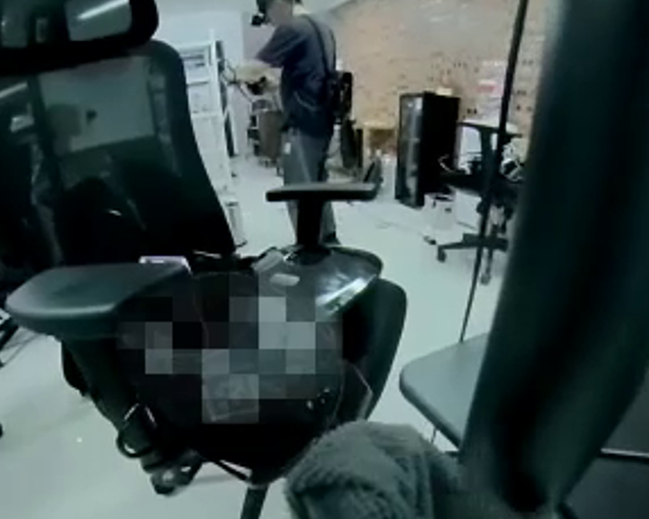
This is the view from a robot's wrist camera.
Which one is more in the foreground, the surface at [468, 114] or the grey cloth at [384, 497]? Tell me briefly. -> Pretty sure it's the grey cloth at [384, 497].
Which one is more in the foreground, the surface at [164, 288] or the surface at [137, 180]? Tell me briefly. -> Pretty sure it's the surface at [164, 288].
Which one is more in the foreground, the surface at [452, 207] or the surface at [423, 504]? Tell me briefly. -> Pretty sure it's the surface at [423, 504].
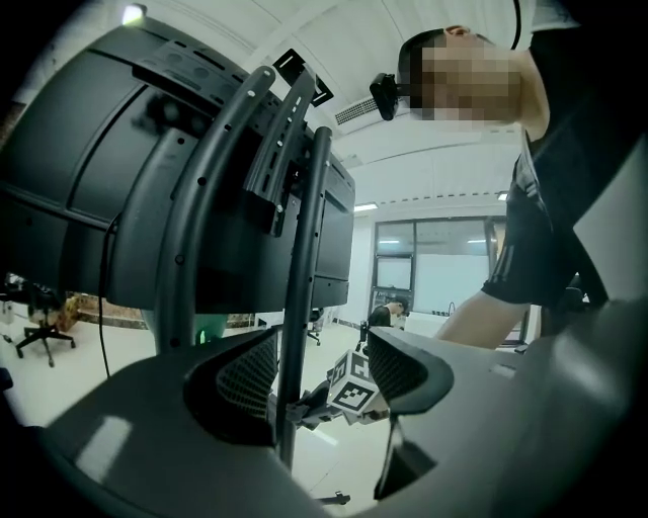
Which one is more in the foreground, the surface at [423, 281] or the surface at [400, 340]? Tell me briefly. -> Pretty sure it's the surface at [400, 340].
Which one is more in the foreground, the surface at [302, 115] or the surface at [352, 317]? Tell me briefly. -> Pretty sure it's the surface at [302, 115].
Which one is more in the foreground, the surface at [443, 225] or the surface at [279, 285]? Tell me briefly. -> Pretty sure it's the surface at [279, 285].
